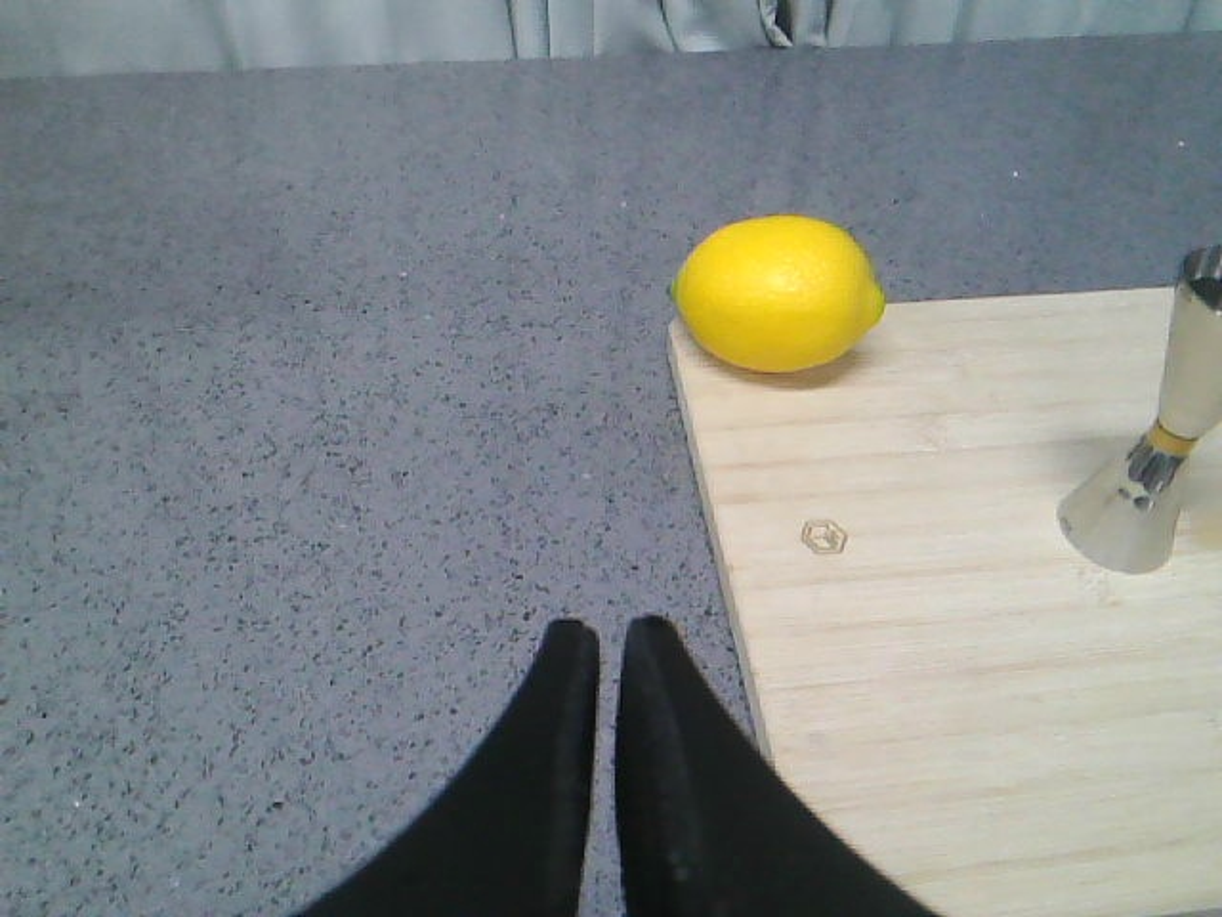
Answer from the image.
In a coordinate system for this image where y increases upward, would the lemon get a lower y value than the jigger?
No.
From the camera's angle, does the lemon head right if it's pushed away from the jigger?
No.
To drag a selection box from the center of the lemon to the center of the jigger in top-origin pixel coordinates, would the y displacement be negative or positive?
Positive.
If this photo were rotated 180 degrees, would the lemon end up to the right or left of the jigger?
Right.
